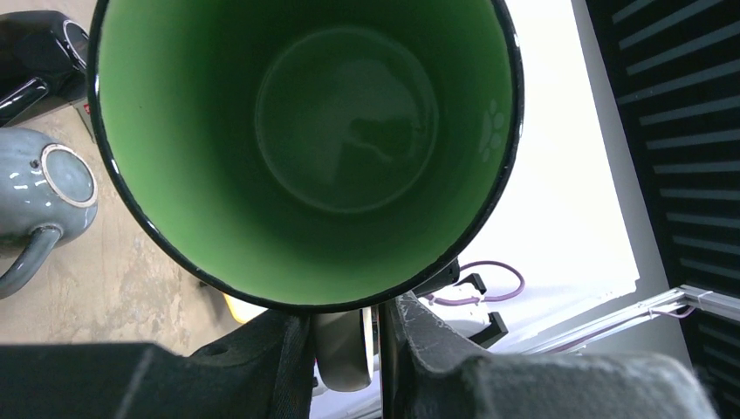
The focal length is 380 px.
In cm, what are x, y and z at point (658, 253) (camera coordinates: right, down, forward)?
(216.0, 30.9, 283.3)

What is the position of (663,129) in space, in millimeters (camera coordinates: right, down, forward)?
(1976, -572, 2544)

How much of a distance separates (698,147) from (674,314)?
2179 mm

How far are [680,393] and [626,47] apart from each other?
3.235 metres

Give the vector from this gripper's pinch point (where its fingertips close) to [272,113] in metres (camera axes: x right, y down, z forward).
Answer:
(-0.036, -0.068, 0.011)

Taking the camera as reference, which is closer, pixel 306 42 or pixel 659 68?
pixel 306 42

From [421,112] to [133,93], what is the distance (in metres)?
0.101

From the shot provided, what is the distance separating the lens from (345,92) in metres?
0.159

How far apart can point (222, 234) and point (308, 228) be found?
0.124 ft

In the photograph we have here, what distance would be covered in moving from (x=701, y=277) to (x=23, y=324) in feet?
11.765

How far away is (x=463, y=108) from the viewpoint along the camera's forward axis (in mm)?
125

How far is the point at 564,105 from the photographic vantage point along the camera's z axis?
0.854 m

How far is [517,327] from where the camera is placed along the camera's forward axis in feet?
3.111

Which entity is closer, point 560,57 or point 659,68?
point 560,57

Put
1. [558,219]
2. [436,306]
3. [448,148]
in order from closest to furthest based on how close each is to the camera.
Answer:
[448,148] → [436,306] → [558,219]

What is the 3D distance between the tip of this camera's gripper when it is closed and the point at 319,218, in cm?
2.8

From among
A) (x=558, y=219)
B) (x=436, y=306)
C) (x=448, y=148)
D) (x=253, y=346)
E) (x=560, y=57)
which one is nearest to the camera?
(x=253, y=346)

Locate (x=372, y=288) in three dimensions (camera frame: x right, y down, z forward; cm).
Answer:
(-0.1, 2.1, 10.3)

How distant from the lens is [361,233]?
14.6 cm

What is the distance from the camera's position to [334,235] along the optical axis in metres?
0.145

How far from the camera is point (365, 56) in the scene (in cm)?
15.4

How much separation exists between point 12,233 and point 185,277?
0.343 m

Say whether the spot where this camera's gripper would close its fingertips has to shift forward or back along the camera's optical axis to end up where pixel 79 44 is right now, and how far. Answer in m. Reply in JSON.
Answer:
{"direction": "forward", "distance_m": 0.175}

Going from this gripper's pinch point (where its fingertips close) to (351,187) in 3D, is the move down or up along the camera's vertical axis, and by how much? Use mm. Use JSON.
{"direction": "up", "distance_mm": 36}

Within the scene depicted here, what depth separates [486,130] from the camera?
0.355ft

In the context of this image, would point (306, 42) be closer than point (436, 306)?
Yes

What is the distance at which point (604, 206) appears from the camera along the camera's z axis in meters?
0.923
